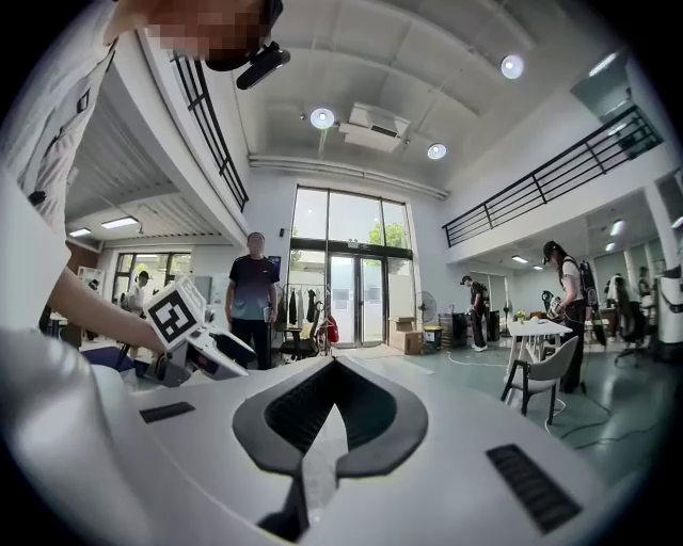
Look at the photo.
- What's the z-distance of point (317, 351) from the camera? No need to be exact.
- The camera's distance to point (317, 351) comes out to 7 feet.
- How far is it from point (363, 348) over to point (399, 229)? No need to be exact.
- The distance separating point (363, 348) and point (399, 229) is roughly 11 feet.
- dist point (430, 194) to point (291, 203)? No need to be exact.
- A string stretched from point (430, 194) to point (291, 203) would measure 13 feet.
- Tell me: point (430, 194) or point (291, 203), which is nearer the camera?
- Of point (430, 194) and point (291, 203), nearest the camera position is point (291, 203).
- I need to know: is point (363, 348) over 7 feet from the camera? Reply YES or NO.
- YES
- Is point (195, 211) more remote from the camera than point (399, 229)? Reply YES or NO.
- NO
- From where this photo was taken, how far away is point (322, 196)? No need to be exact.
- The camera is separated from point (322, 196) by 13 feet.
